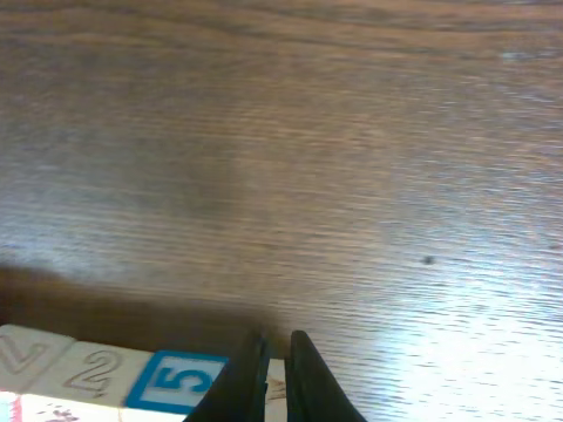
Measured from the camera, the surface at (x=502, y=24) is 10.9 centimeters away.
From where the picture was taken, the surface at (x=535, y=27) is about 10.9 centimeters away.
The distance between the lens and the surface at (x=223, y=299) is 13.6 centimeters.
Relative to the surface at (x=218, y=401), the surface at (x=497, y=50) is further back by 5.1 centimeters.
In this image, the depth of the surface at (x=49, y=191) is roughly 12.9 centimeters.
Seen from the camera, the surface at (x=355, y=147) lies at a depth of 12.0 centimeters.
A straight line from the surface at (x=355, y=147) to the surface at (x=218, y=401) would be 8.5 centimeters long.
